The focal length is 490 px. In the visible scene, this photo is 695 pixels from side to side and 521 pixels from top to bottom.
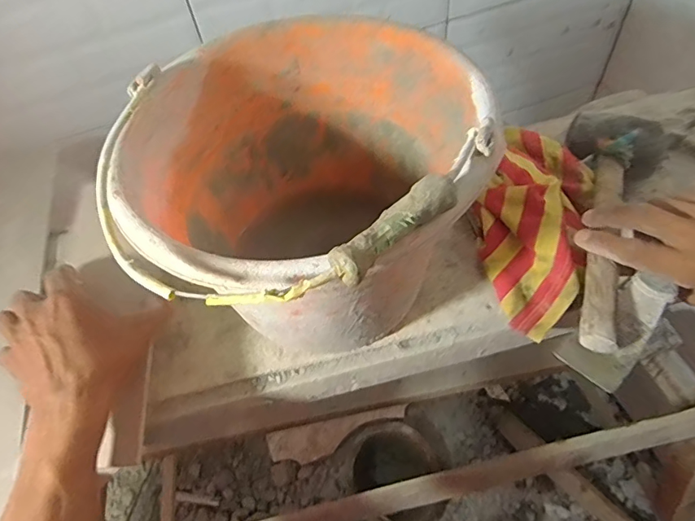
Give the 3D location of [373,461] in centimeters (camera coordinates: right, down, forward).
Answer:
(7.1, 55.4, 134.9)

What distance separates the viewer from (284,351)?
45.7 cm

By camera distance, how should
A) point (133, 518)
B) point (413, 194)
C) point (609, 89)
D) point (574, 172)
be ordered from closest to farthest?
point (413, 194)
point (574, 172)
point (609, 89)
point (133, 518)

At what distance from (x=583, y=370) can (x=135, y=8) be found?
0.70 meters

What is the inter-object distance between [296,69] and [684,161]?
440 mm

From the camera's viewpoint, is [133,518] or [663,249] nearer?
[663,249]

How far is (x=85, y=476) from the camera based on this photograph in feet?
1.07

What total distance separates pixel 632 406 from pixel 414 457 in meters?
0.66

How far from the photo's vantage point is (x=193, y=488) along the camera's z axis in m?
1.48

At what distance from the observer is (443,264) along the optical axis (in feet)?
1.65

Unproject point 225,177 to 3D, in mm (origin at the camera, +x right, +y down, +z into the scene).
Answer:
(-118, -80, 475)

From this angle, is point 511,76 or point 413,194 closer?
point 413,194

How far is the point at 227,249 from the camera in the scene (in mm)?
483

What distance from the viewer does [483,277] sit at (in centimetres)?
47.7

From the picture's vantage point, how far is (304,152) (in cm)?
51.0

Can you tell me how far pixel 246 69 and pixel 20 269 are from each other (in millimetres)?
338

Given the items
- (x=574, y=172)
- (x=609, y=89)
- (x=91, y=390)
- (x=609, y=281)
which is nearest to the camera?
(x=91, y=390)

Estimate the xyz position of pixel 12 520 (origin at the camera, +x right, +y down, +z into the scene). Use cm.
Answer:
(-20.1, 15.6, 29.3)

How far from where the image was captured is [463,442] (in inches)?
59.29

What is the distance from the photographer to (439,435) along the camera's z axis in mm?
1533

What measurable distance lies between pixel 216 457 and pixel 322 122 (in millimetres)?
1361

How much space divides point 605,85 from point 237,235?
1030 millimetres
